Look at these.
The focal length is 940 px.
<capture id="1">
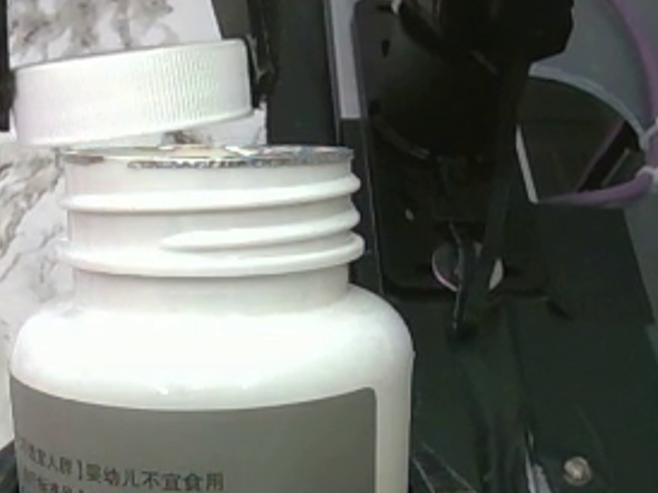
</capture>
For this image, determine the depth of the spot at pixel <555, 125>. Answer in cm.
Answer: 48.7cm
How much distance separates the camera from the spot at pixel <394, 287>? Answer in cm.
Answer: 39.4cm
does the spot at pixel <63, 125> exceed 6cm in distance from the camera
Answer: yes
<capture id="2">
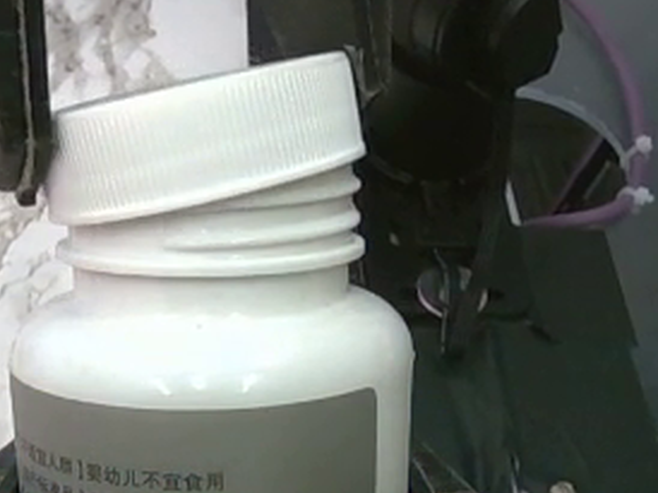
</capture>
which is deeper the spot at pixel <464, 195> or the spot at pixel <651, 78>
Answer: the spot at pixel <651, 78>
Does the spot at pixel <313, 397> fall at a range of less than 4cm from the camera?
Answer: no
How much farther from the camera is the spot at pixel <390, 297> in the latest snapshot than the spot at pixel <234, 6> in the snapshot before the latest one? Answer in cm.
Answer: 24.6cm
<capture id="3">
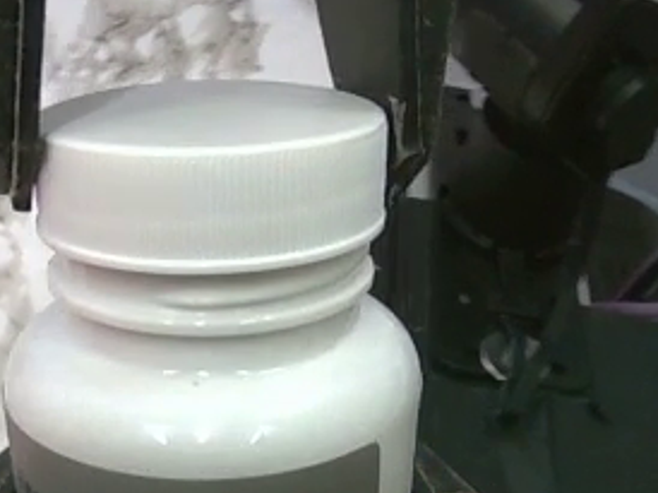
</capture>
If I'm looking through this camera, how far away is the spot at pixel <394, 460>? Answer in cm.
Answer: 10.8cm
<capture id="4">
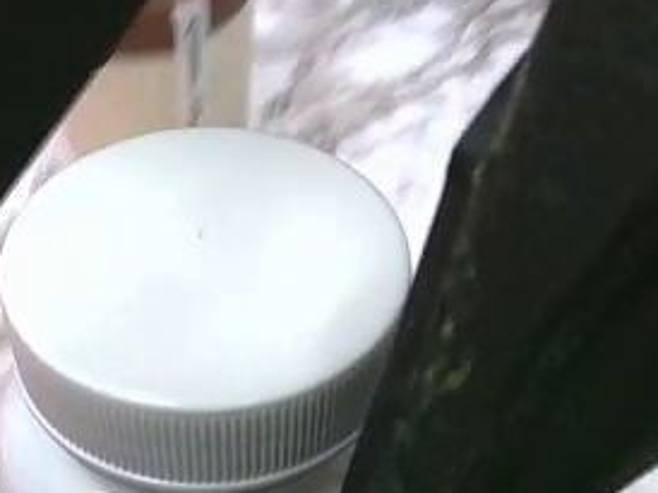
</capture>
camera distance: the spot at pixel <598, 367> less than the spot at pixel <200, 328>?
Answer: yes
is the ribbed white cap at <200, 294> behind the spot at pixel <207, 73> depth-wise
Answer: no
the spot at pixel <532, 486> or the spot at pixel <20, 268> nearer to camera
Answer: the spot at pixel <532, 486>
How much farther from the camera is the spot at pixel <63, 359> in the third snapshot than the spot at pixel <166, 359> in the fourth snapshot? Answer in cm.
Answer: 2.1cm
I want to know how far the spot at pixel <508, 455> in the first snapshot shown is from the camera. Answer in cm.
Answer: 35.1cm
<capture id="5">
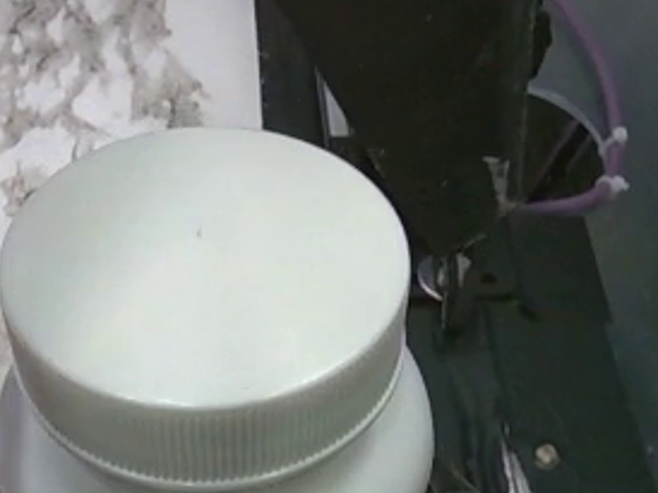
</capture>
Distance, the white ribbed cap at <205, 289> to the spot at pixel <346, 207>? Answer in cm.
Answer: 1.7cm
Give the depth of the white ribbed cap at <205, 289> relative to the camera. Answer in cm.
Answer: 8.4cm
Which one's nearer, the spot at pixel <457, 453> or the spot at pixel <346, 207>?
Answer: the spot at pixel <346, 207>
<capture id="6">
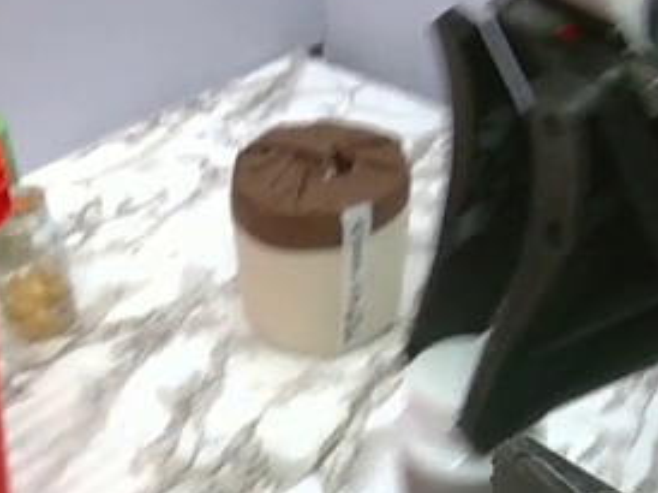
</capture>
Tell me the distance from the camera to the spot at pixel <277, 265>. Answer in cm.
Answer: 56.7cm
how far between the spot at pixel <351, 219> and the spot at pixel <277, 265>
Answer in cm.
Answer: 5.4cm
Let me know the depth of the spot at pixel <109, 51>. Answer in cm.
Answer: 81.5cm
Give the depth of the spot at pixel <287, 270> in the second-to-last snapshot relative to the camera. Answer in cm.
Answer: 8.6cm
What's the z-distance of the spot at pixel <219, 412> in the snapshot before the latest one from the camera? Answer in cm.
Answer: 7.6cm
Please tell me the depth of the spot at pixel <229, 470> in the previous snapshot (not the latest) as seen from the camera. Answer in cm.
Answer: 8.1cm
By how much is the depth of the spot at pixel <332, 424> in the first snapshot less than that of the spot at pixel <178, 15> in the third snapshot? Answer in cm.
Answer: 45.2cm
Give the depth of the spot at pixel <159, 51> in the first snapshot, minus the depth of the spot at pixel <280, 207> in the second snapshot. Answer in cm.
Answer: 3.5cm
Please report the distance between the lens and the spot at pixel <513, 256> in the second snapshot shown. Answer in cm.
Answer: 42.7cm
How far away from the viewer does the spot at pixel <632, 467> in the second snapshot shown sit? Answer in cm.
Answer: 36.3cm
